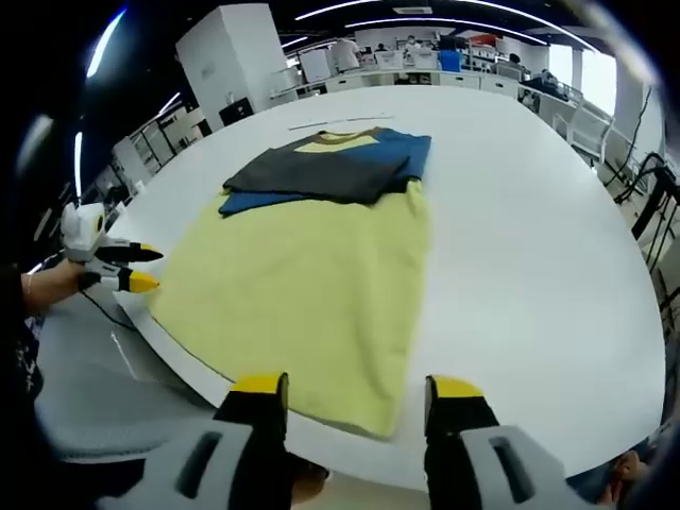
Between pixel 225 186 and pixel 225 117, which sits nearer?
pixel 225 186

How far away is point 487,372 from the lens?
11.2cm

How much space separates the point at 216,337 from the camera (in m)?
0.17

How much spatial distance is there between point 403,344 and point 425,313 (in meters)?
0.03

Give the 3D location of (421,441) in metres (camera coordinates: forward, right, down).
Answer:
(0.097, 0.040, 0.098)

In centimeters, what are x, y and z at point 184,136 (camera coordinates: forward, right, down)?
(382.0, -438.0, -355.5)

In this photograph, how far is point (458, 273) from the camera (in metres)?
0.16

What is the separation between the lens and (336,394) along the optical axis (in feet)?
0.41

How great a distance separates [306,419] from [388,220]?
0.585ft

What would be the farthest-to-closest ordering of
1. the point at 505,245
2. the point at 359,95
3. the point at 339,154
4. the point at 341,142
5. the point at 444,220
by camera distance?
the point at 359,95, the point at 341,142, the point at 339,154, the point at 444,220, the point at 505,245

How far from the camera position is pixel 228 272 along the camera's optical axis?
21.2 centimetres

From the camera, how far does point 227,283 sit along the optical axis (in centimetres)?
20.3

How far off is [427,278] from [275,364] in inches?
5.05

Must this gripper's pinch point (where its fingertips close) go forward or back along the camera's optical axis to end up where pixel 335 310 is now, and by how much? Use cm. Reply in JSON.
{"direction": "forward", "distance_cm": 3.3}

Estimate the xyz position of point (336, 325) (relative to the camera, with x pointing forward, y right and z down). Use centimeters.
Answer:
(15.4, -1.1, 3.8)

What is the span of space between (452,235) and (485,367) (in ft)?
0.37

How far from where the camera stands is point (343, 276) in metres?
0.18

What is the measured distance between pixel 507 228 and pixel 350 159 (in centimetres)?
22.0

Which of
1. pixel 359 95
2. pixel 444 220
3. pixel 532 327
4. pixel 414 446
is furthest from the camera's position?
pixel 359 95

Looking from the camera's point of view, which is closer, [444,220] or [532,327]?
[532,327]

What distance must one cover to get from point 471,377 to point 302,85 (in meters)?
2.73

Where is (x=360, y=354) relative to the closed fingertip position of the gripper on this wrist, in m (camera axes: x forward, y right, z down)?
(0.010, -0.005, -0.002)

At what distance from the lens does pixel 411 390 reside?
118 millimetres

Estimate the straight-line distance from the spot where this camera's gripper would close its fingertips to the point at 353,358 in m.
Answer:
0.01

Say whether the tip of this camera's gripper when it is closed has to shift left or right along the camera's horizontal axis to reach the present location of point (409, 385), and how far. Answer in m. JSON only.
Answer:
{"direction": "right", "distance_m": 0.024}

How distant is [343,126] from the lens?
0.42 m
